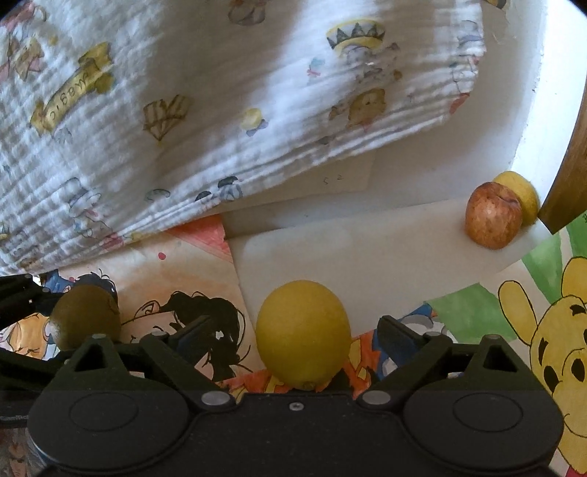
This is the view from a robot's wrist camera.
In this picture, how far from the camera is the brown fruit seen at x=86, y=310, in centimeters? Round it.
14cm
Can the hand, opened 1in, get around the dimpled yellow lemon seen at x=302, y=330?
no
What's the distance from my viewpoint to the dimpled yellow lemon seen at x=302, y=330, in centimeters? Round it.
13cm
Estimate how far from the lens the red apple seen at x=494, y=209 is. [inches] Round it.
8in
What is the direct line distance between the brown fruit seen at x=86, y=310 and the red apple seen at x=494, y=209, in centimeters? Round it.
33cm
